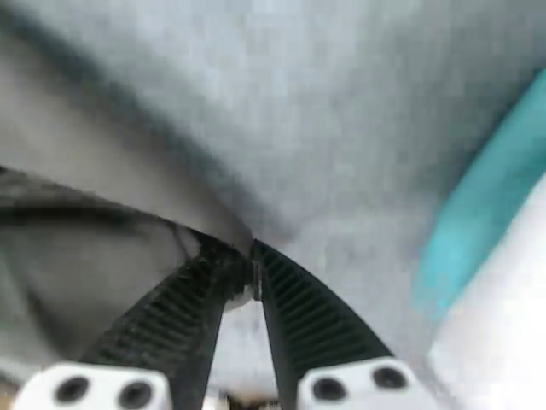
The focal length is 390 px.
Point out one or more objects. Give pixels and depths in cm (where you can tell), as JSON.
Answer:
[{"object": "olive shirt", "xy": [102, 256]}, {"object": "teal shirt", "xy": [486, 205], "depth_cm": 10.1}]

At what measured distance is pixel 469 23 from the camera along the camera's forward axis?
0.283 feet

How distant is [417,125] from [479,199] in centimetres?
2.5

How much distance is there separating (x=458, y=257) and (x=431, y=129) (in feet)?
0.120

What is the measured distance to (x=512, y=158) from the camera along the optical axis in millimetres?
94

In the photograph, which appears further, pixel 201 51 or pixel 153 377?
pixel 201 51

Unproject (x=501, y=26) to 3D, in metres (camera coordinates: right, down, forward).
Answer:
(0.052, -0.039, 0.086)

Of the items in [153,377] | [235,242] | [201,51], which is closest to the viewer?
[153,377]

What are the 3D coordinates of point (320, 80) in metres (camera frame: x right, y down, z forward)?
(0.013, -0.030, 0.098)

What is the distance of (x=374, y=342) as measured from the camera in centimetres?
9.0

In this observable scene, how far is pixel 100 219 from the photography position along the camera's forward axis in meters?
0.127

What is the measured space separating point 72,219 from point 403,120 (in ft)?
0.348

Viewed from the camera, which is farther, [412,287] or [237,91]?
[412,287]

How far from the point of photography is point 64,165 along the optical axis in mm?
104

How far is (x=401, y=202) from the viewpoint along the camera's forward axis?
0.408 feet

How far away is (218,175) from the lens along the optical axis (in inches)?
4.80

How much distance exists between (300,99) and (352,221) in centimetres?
4.9

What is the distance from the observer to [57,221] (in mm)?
127
